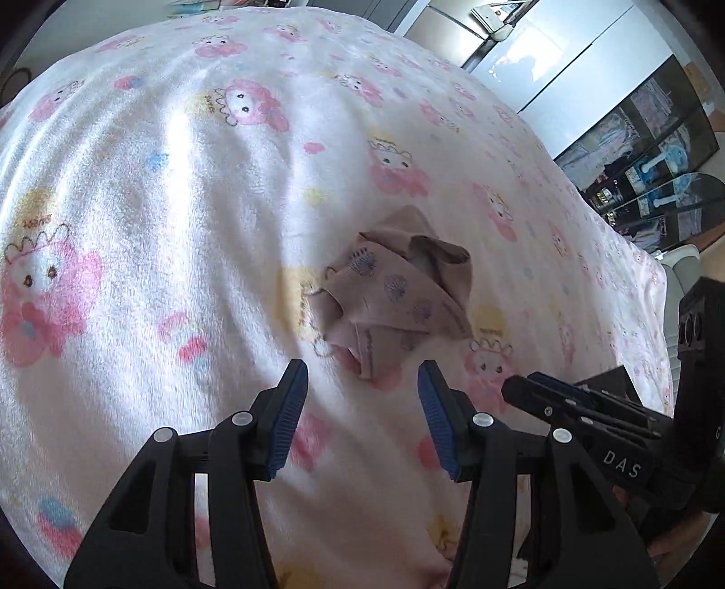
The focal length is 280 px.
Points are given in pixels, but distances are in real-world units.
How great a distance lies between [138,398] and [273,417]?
0.256 feet

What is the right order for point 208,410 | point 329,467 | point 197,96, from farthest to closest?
point 197,96 → point 329,467 → point 208,410

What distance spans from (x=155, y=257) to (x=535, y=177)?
0.711m

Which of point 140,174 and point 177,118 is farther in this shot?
point 177,118

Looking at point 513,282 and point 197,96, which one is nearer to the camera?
point 197,96

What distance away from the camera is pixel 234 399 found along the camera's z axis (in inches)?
4.67

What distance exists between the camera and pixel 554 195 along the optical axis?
0.560 meters

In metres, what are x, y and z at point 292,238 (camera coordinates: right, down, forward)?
(-0.043, -0.036, 0.171)

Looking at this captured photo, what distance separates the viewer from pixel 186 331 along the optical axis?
0.114 metres

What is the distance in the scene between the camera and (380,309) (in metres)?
0.163

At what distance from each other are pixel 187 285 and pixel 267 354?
5.5 centimetres

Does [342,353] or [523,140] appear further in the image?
[523,140]

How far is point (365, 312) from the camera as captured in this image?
0.157m

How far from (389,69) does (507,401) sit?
0.567m

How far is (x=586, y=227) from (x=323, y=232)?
93.2 centimetres

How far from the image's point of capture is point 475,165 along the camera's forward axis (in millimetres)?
351

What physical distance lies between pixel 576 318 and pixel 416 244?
1.208 feet

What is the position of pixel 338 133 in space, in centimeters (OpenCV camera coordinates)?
(-2.0, -15.0, 22.7)

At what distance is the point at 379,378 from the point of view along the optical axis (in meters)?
0.171

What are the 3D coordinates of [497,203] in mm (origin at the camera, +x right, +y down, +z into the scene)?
(189, -128, 337)

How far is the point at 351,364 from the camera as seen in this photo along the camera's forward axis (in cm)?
16.4

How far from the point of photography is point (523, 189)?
42.7cm

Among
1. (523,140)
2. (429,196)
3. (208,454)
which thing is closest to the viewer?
(208,454)
